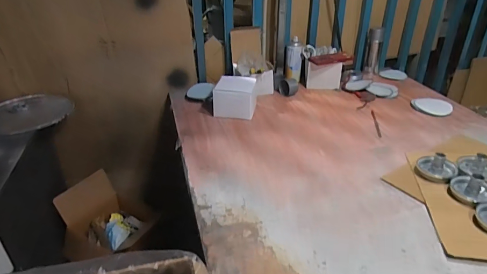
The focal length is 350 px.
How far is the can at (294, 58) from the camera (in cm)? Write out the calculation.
Opposite edges: (295, 35), (293, 78)
Actual size ≈ 17.7 cm
Size in pixels = √((295 - 293)² + (78 - 35)²) = 43 px
Depth = focal length · actual size / size in pixels = 350 · 17.7 / 43 = 144.1 cm
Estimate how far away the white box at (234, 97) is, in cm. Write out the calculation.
Opposite edges: (212, 97), (256, 97)
Actual size ≈ 15.3 cm
Size in pixels = 256 - 212 = 44 px
Depth = focal length · actual size / size in pixels = 350 · 15.3 / 44 = 121.7 cm
